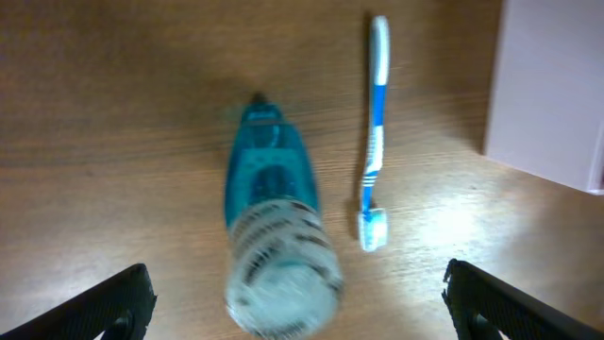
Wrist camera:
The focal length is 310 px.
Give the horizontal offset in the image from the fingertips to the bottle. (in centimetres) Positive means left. +0.4
